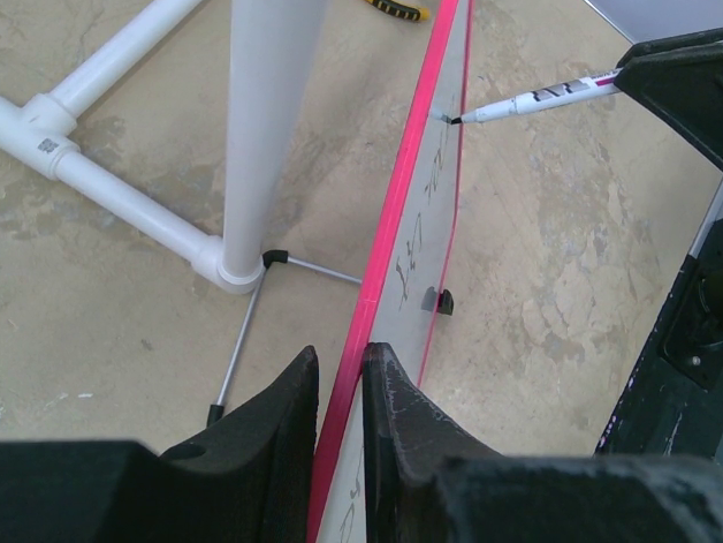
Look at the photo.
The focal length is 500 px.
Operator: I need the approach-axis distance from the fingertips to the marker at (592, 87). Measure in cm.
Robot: Roughly 12.6 centimeters.
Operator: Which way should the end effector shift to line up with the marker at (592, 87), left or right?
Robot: That's right.
